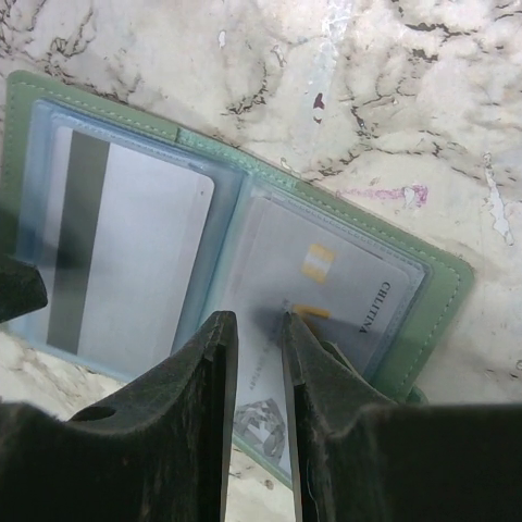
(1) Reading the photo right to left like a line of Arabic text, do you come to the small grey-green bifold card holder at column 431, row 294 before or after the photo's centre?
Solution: before
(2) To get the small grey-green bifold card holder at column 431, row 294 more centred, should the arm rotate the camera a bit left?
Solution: no
